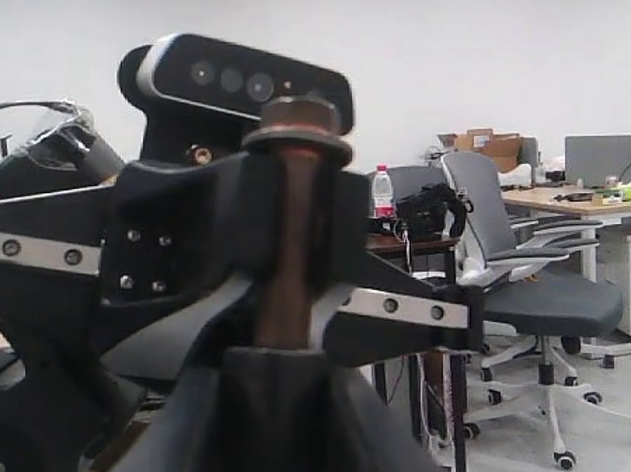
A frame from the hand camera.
[request] Tell me the distance from the camera to the surface at column 20, row 293. Measure in m. Digits only.
[reply] 0.18
[request] What's the depth to the surface at column 390, row 370 in m? Digits only.
[reply] 2.49
[request] How far back from the lens is the surface at column 319, row 278 in m? Digits only.
[reply] 0.12
